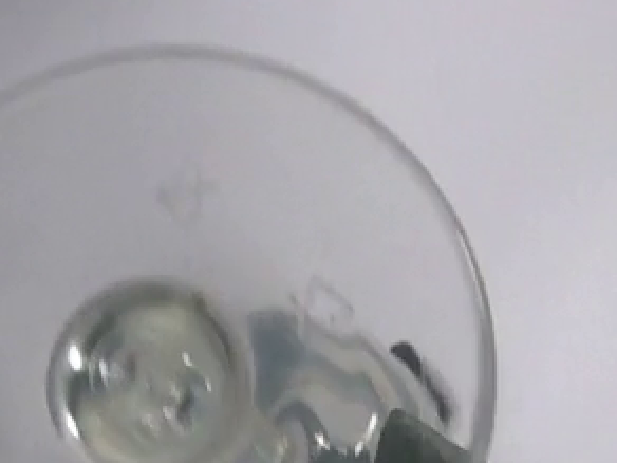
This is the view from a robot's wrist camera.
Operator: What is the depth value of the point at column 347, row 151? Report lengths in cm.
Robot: 70.9
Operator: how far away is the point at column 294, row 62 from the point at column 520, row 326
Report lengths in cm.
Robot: 27.9
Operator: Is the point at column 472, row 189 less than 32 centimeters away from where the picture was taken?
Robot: No.
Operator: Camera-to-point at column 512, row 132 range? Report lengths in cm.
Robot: 76.1
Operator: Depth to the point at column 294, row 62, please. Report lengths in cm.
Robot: 71.9
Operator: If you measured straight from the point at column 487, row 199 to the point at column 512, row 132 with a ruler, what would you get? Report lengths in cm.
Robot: 5.6
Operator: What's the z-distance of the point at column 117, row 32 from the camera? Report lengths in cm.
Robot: 69.4
